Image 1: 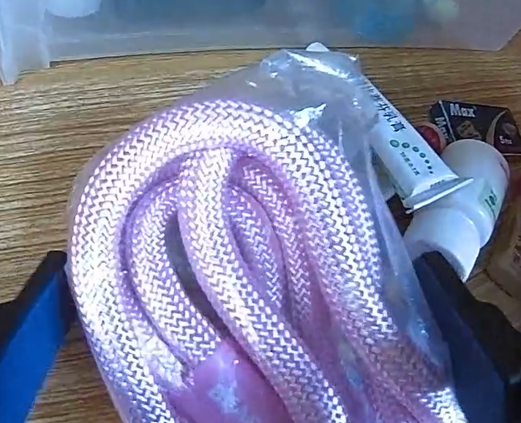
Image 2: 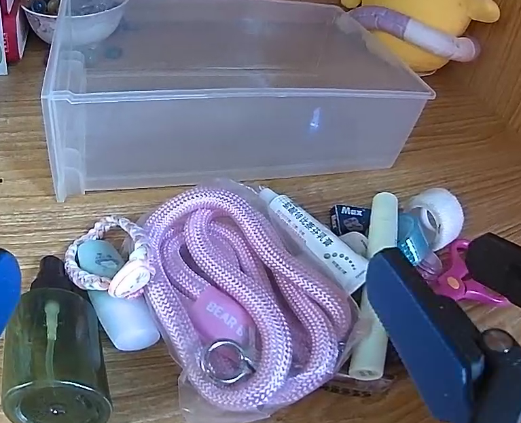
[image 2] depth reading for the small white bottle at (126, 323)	0.169 meters
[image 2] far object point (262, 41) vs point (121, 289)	Point (262, 41)
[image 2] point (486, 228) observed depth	0.303 meters
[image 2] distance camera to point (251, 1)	0.333 meters
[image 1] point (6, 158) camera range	0.127 meters
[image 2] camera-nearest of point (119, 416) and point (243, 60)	Point (119, 416)
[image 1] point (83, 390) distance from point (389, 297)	0.083 meters
